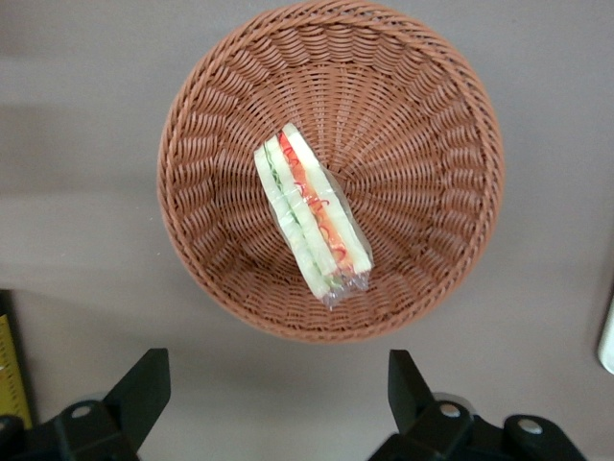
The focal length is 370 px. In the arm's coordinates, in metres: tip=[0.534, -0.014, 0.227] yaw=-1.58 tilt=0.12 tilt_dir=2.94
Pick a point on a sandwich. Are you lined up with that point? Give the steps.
Sandwich: at (310, 213)
Going straight down, the gripper lands at: (295, 263)
Error right in the picture ≈ 0.011 m
Error up in the picture ≈ 0.032 m
Picture right, in the arm's axes = (cos(yaw), sin(yaw)) = (cos(-1.58), sin(-1.58)) = (-0.009, -1.000)
Picture up, in the arm's axes = (-sin(yaw), cos(yaw)) = (1.000, -0.009)
Move = error right * picture right + error up * picture up = 0.011 * (-0.009, -1.000) + 0.032 * (1.000, -0.009) = (0.032, -0.011) m
Goal = tip + move = (0.534, -0.014) + (0.032, -0.011) = (0.566, -0.025) m
Length of the move = sqrt(0.032^2 + (-0.011)^2) = 0.034 m
Lined up (within 0.02 m)? 0.034 >= 0.02, so no
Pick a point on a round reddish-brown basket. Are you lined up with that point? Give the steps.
Round reddish-brown basket: at (431, 125)
Going straight down, the gripper lands at: (295, 263)
Error right in the picture ≈ 0.119 m
Error up in the picture ≈ 0.095 m
Picture right, in the arm's axes = (cos(yaw), sin(yaw)) = (cos(-1.58), sin(-1.58)) = (-0.009, -1.000)
Picture up, in the arm's axes = (-sin(yaw), cos(yaw)) = (1.000, -0.009)
Move = error right * picture right + error up * picture up = 0.119 * (-0.009, -1.000) + 0.095 * (1.000, -0.009) = (0.094, -0.120) m
Goal = tip + move = (0.534, -0.014) + (0.094, -0.120) = (0.628, -0.134) m
Length of the move = sqrt(0.094^2 + (-0.120)^2) = 0.152 m
Lined up (within 0.02 m)? 0.152 >= 0.02, so no
